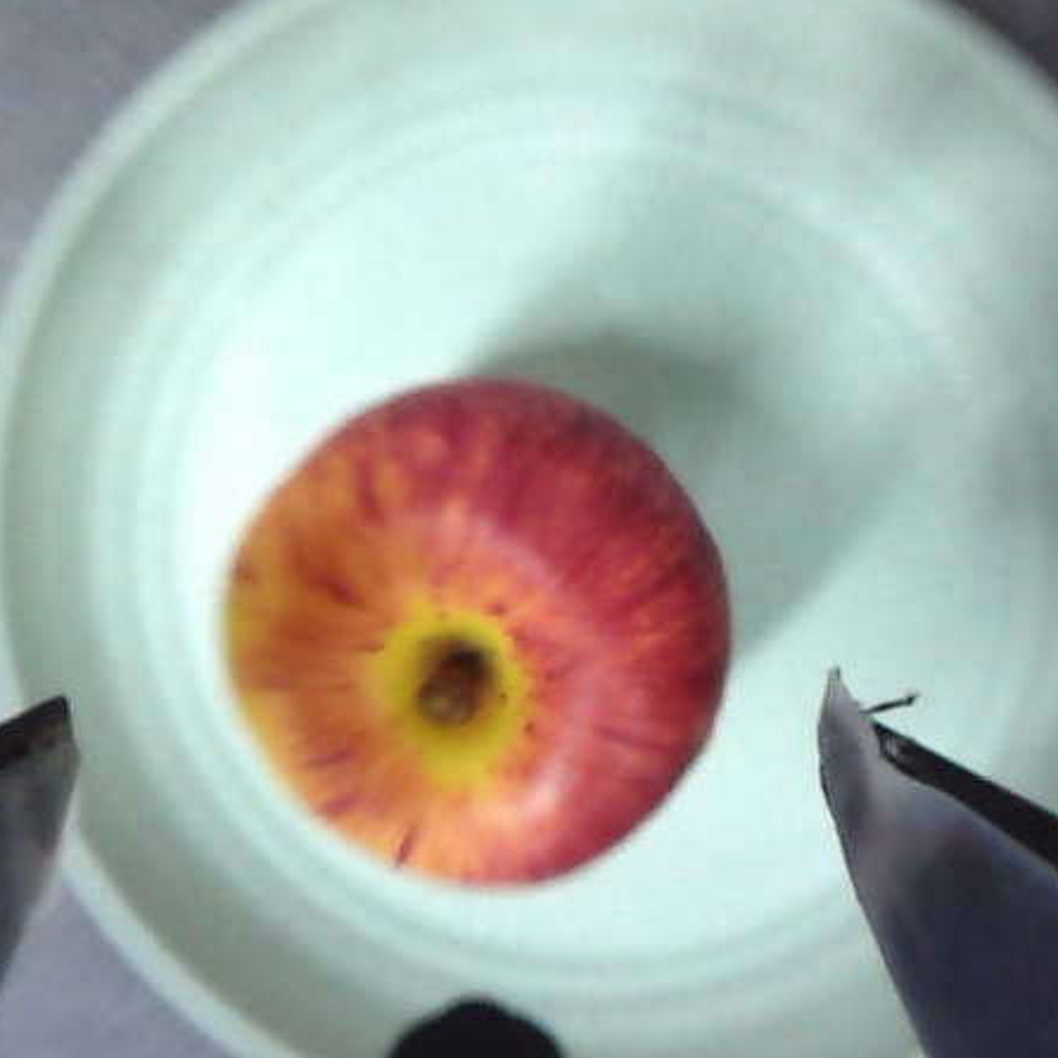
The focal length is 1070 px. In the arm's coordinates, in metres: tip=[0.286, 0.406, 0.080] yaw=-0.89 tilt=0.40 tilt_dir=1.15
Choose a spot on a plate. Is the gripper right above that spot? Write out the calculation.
Plate: pixel (160, 385)
Spot straight below the gripper: (459, 730)
Error right in the picture ≈ -0.070 m
Error up in the picture ≈ 0.050 m
Picture right, in the arm's axes = (cos(yaw), sin(yaw)) = (cos(-0.89), sin(-0.89)) = (0.629, -0.777)
Picture up, in the arm's axes = (-sin(yaw), cos(yaw)) = (0.777, 0.629)
Move = error right × picture right + error up × picture up = -0.070 × (0.629, -0.777) + 0.050 × (0.777, 0.629) = (-0.005, 0.086) m
New position = tip + move = (0.286, 0.406) + (-0.005, 0.086) = (0.281, 0.492) m
Distance to move = √((-0.005)² + 0.086²) = 0.086 m
Lined up (within 0.02 m)? 0.086 ≥ 0.02, so no
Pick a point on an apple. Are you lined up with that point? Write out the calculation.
Apple: pixel (480, 627)
Spot straight below the gripper: (459, 730)
Error right in the picture ≈ 0.003 m
Error up in the picture ≈ 0.013 m
Picture right, in the arm's axes = (cos(yaw), sin(yaw)) = (cos(-0.89), sin(-0.89)) = (0.629, -0.777)
Picture up, in the arm's axes = (-sin(yaw), cos(yaw)) = (0.777, 0.629)
Move = error right × picture right + error up × picture up = 0.003 × (0.629, -0.777) + 0.013 × (0.777, 0.629) = (0.012, 0.006) m
New position = tip + move = (0.286, 0.406) + (0.012, 0.006) = (0.298, 0.412) m
Distance to move = √(0.012² + 0.006²) = 0.013 m
Lined up (within 0.02 m)? 0.013 < 0.02, so yes
